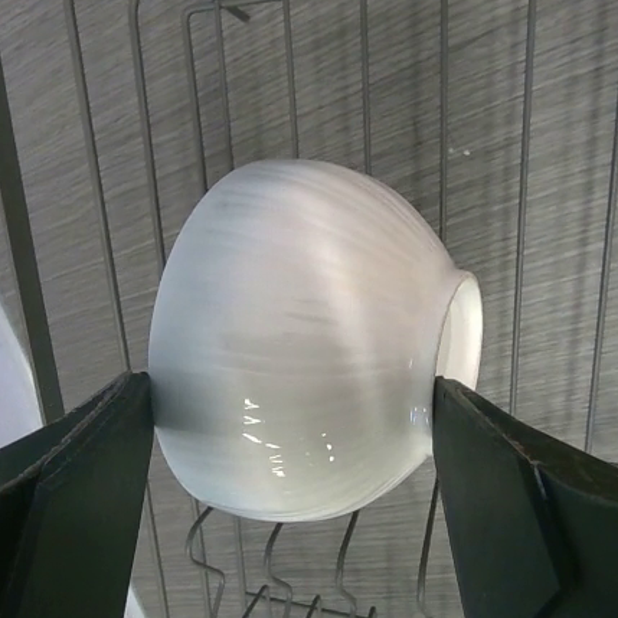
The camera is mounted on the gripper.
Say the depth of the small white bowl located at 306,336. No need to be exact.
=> 13 cm
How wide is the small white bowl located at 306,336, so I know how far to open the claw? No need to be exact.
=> 10 cm
